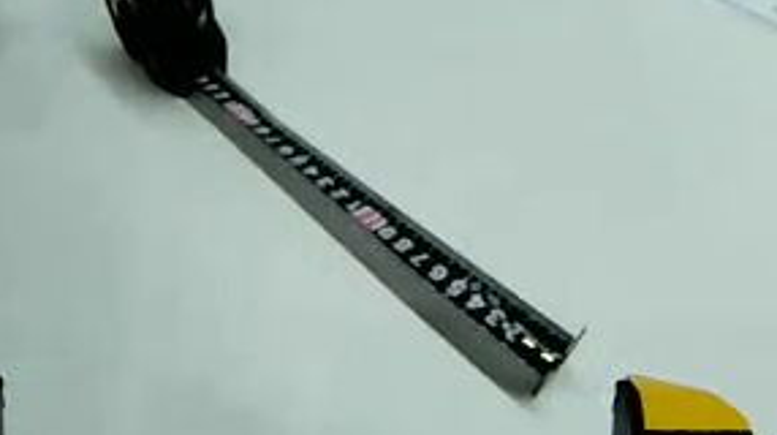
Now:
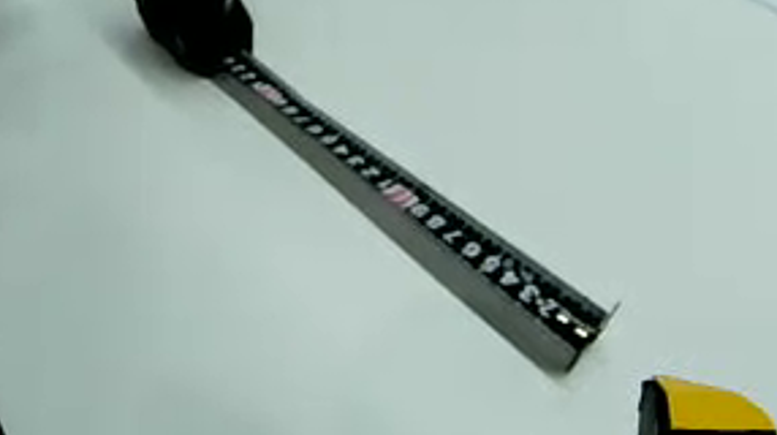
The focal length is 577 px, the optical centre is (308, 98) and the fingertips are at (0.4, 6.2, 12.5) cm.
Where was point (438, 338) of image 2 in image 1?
[407, 359]
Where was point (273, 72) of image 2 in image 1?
[245, 91]
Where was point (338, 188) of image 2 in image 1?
[308, 210]
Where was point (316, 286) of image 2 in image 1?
[284, 308]
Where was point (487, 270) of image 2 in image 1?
[453, 294]
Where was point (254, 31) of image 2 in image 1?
[228, 48]
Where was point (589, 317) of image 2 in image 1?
[555, 341]
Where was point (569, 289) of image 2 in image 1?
[535, 313]
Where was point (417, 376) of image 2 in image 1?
[383, 398]
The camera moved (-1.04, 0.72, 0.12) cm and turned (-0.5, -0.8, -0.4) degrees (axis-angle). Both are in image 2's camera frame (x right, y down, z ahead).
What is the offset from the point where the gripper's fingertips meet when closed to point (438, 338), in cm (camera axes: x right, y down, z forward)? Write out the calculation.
Same point in image 1: (407, 359)
Lens distortion: too large to triangulate
Depth by eye ≈ 19.8 cm
Right of the camera ≈ 4.9 cm
Down from the camera ≈ 8.9 cm
From the fingertips = (right, down, depth) − fingertips = (4.9, 8.9, 19.8) − (0.4, 6.2, 12.5) = (4.5, 2.7, 7.3) cm
Would the fingertips close on that exact spot? no
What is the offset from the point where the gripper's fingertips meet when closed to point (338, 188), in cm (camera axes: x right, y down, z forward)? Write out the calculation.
Same point in image 1: (308, 210)
Lens distortion: small
Without the rotation = (308, 210) rotated by (0.5, 0.8, 0.4) degrees = (315, 205)
Shift in x = 315 − 338 = -23 px
Pixels from centre = 315 − 308 = 7 px
Depth = (focal length × move right − pixels from centre × move ahead) ÷ shift = (577 × (-1.04) − 7 × 0.12) ÷ (-23) = (-600.08 − 0.84) ÷ (-23) = -600.92 ÷ (-23) = 26.1 cm
Right of the camera = (x − centre x) × depth ÷ focal length = (338 − 308) × 26.1 ÷ 577 = 1.4 cm
Down from the camera = (y − centre y) × depth ÷ focal length = (188 − 98) × 26.1 ÷ 577 = 4.1 cm
From the fingertips = (right, down, depth) − fingertips = (1.4, 4.1, 26.1) − (0.4, 6.2, 12.5) = (1.0, -2.1, 13.6) cm
Would the fingertips close on that exact spot? no
